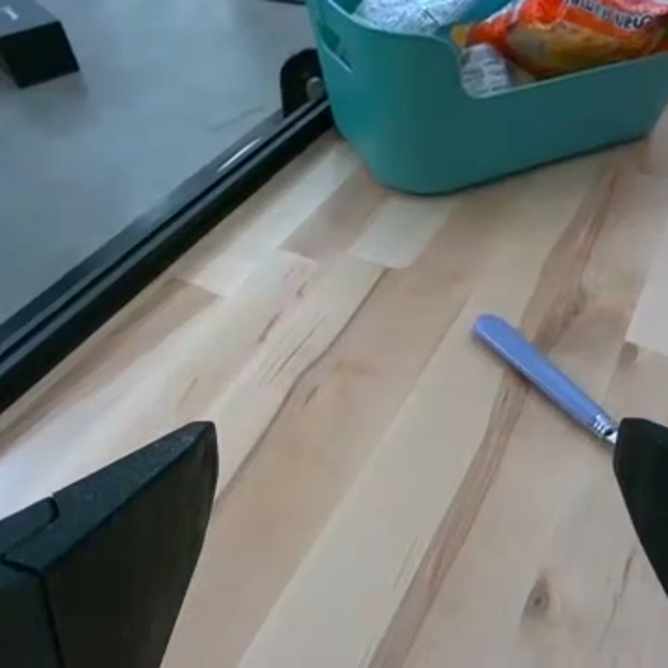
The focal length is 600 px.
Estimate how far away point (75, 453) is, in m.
0.296
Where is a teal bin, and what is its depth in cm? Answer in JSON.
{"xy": [438, 140], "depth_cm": 38.3}
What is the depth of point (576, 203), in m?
0.414
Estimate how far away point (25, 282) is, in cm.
175.4
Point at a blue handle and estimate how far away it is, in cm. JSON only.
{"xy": [496, 333], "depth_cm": 32.5}
